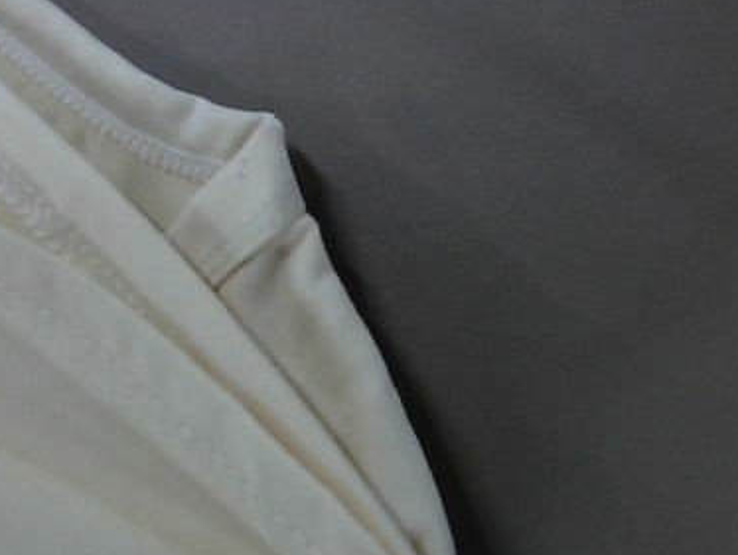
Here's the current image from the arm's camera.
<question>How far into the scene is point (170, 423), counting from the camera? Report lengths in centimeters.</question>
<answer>19.4 cm</answer>
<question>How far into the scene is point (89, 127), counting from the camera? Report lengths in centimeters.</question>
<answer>19.9 cm</answer>
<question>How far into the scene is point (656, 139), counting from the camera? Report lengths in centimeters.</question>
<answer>18.0 cm</answer>
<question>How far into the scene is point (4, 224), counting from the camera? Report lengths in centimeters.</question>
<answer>20.0 cm</answer>
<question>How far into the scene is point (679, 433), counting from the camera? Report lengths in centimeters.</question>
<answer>18.3 cm</answer>
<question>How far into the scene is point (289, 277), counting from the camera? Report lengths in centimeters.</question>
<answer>19.4 cm</answer>
